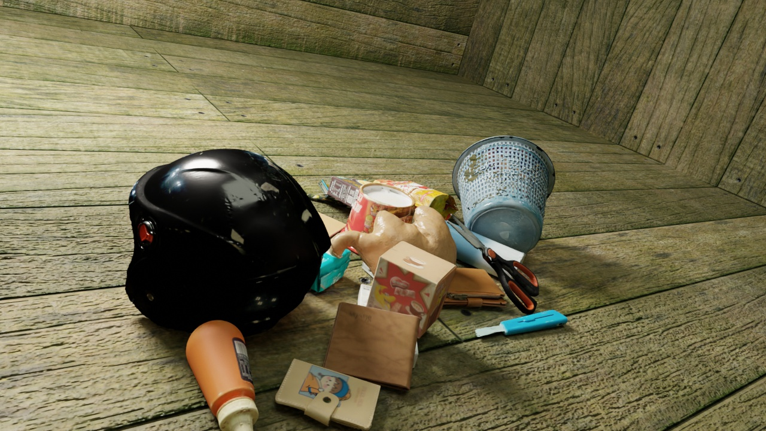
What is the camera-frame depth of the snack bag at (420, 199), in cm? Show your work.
Edge pixels: (376, 179), (450, 216)
Actual span across the line of sight ≈ 19.5 cm
Span in the image = √((450 - 376)² + (216 - 179)²) = 83 px
Focal length ≈ 550 px
Distance from the camera = focal length × actual span / span in the image = 550 × 19.5 / 83 = 129.2 cm
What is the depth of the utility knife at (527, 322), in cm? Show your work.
Edge pixels: (475, 334), (566, 317)
Actual span across the line of sight ≈ 15.3 cm
Span in the image = √((566 - 475)² + (334 - 317)²) = 93 px
Distance from the camera = focal length × actual span / span in the image = 550 × 15.3 / 93 = 90.5 cm
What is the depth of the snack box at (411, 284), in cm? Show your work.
Edge pixels: (451, 263), (418, 336)
Actual span across the line of sight ≈ 11.8 cm
Span in the image = √((451 - 418)² + (336 - 263)²) = 80 px
Distance from the camera = focal length × actual span / span in the image = 550 × 11.8 / 80 = 81.1 cm
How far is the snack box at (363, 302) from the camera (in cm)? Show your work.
Edge pixels: (360, 284), (418, 349)
Actual span across the line of sight ≈ 12.9 cm
Span in the image = √((418 - 360)² + (349 - 284)²) = 87 px
Distance from the camera = focal length × actual span / span in the image = 550 × 12.9 / 87 = 81.6 cm
